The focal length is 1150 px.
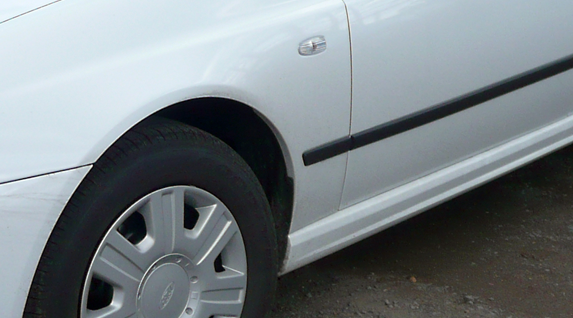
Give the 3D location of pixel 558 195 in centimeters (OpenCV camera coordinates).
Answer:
(94, 12, 423)

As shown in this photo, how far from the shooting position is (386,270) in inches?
137

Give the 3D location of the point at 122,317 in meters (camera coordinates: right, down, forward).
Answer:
(-0.33, 0.32, 2.31)

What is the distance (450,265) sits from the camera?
3.56 meters

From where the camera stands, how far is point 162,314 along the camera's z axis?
2.41 meters

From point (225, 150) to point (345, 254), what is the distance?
1209 mm

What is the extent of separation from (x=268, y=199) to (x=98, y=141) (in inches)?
27.2

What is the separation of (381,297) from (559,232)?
0.86 metres

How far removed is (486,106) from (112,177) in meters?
1.34

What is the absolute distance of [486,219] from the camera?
3955mm

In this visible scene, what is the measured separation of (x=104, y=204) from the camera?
216 cm

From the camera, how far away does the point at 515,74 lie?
3.25 meters

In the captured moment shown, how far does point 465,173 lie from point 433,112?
0.32m

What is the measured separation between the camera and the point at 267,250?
8.55 feet

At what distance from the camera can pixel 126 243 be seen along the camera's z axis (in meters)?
2.26

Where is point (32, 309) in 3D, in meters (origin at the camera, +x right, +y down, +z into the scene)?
(-0.47, 0.28, 2.12)

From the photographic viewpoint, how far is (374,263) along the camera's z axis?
353 cm
